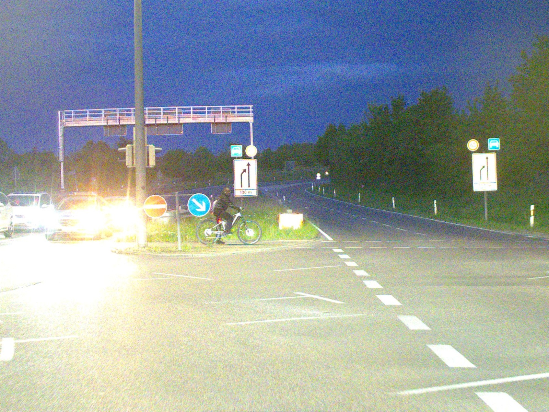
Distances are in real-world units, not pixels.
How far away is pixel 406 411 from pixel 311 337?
426 cm

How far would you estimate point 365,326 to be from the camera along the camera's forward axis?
1388 centimetres

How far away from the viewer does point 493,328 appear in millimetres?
13709

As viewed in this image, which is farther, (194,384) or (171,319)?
(171,319)

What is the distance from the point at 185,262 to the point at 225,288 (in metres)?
6.87

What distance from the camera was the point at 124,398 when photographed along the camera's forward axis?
29.2 feet

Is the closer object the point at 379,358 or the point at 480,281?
the point at 379,358

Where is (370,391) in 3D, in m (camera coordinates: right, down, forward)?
(0.75, 1.45, 9.25)

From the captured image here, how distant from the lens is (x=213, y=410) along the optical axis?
27.6 feet

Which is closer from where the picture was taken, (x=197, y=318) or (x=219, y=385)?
(x=219, y=385)

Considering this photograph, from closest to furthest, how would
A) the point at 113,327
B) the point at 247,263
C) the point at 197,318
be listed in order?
the point at 113,327 → the point at 197,318 → the point at 247,263

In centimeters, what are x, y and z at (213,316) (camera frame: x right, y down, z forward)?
(-77, 139, 1493)

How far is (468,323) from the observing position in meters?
14.2

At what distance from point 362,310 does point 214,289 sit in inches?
160

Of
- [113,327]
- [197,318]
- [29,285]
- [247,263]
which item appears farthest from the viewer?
[247,263]

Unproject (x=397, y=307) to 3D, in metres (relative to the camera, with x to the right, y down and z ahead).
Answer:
(1.69, 1.39, 16.25)

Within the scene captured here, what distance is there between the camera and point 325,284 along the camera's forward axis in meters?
20.2

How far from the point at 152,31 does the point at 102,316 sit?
19.1 metres

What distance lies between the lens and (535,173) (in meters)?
74.4

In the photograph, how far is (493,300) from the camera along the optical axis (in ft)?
56.5

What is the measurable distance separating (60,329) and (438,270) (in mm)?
11931

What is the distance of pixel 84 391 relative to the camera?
30.1ft

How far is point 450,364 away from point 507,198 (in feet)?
204
